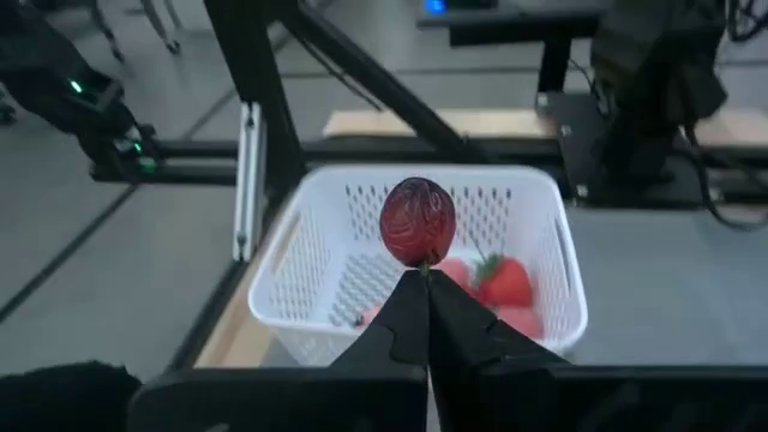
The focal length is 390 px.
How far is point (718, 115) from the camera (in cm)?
45.2
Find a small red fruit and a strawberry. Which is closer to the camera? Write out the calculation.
Small red fruit: at (417, 220), depth: about 11.2 cm
Strawberry: at (502, 275), depth: about 28.8 cm
Compare the depths: 11.2 < 28.8
Closer to the camera: small red fruit
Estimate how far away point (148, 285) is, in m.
1.407
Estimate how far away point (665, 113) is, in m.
0.314
